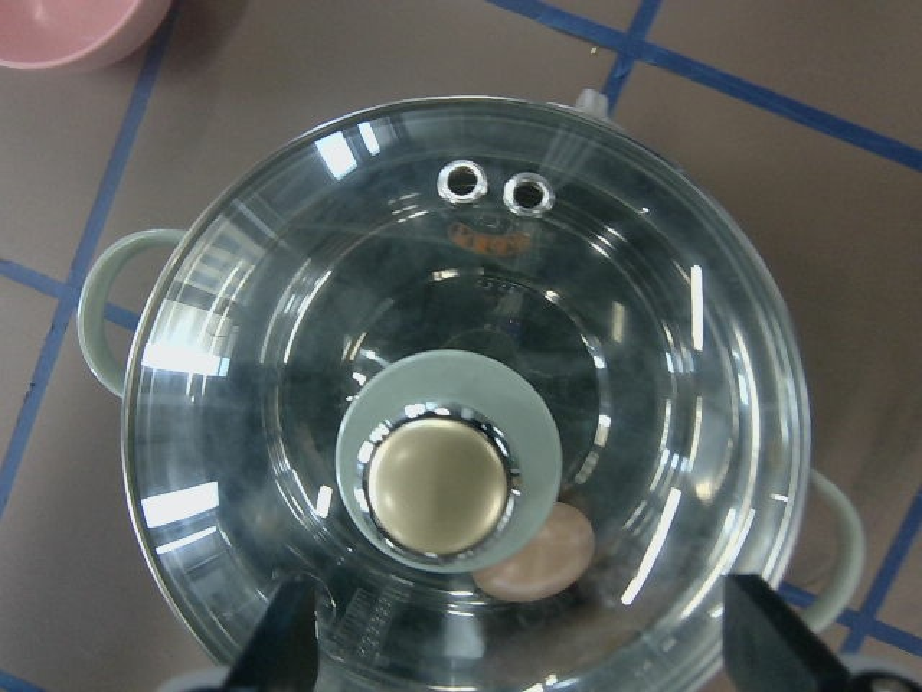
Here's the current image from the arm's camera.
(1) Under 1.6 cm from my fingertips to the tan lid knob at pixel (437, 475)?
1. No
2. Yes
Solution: 1
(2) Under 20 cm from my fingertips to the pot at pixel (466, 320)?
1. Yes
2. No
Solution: 1
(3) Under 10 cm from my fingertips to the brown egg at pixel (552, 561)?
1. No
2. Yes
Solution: 1
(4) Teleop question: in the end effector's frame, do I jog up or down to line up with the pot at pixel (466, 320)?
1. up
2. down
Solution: 1
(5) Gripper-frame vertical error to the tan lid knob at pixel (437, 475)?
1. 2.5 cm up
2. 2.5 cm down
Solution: 1
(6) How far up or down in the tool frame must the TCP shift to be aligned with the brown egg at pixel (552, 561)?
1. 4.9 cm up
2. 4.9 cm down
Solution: 2
